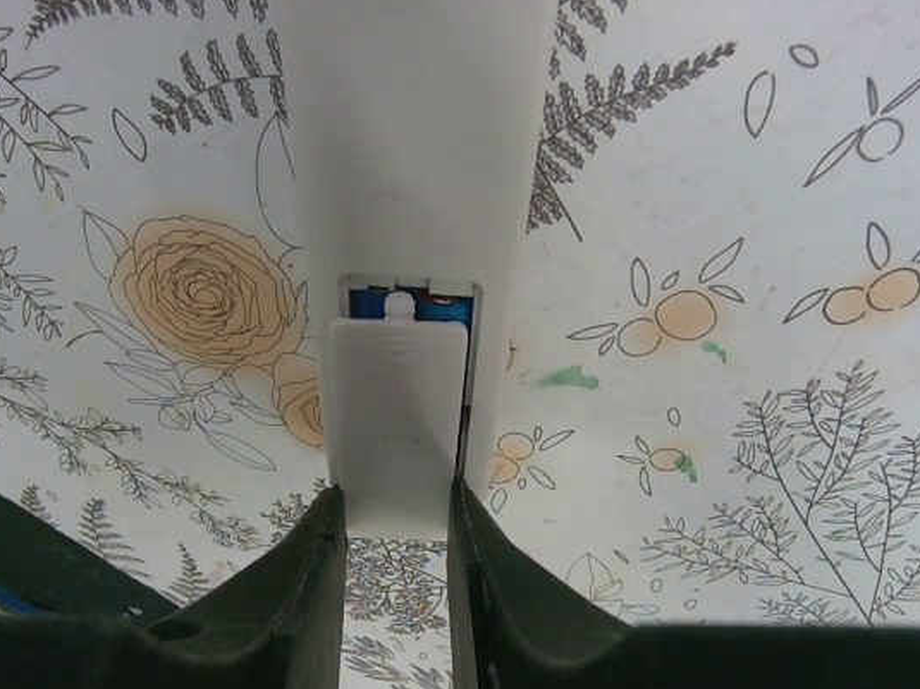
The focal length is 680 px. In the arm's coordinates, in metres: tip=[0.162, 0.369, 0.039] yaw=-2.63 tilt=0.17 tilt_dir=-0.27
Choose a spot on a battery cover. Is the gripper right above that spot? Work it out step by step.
Battery cover: pixel (394, 408)
Going straight down, the gripper lands at: (400, 500)
Gap right in the image ~ -0.001 m
Gap up in the image ~ 0.029 m
Image right, in the arm's axes = (cos(yaw), sin(yaw)) = (cos(-2.63), sin(-2.63)) = (-0.872, -0.490)
Image up, in the arm's axes = (-sin(yaw), cos(yaw)) = (0.490, -0.872)
Move = gap right * image right + gap up * image up = -0.001 * (-0.872, -0.490) + 0.029 * (0.490, -0.872) = (0.015, -0.025) m
New position = tip + move = (0.162, 0.369) + (0.015, -0.025) = (0.177, 0.344) m
Length of the move = sqrt(0.015**2 + (-0.025)**2) = 0.029 m
Lined up (within 0.02 m)? 0.029 >= 0.02, so no
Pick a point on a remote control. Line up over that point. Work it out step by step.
Remote control: pixel (406, 167)
Going straight down, the gripper lands at: (400, 500)
Gap right in the image ~ 0.002 m
Gap up in the image ~ 0.077 m
Image right, in the arm's axes = (cos(yaw), sin(yaw)) = (cos(-2.63), sin(-2.63)) = (-0.872, -0.490)
Image up, in the arm's axes = (-sin(yaw), cos(yaw)) = (0.490, -0.872)
Move = gap right * image right + gap up * image up = 0.002 * (-0.872, -0.490) + 0.077 * (0.490, -0.872) = (0.036, -0.068) m
New position = tip + move = (0.162, 0.369) + (0.036, -0.068) = (0.198, 0.301) m
Length of the move = sqrt(0.036**2 + (-0.068)**2) = 0.077 m
Lined up to begin with (within 0.02 m)? 0.077 >= 0.02, so no
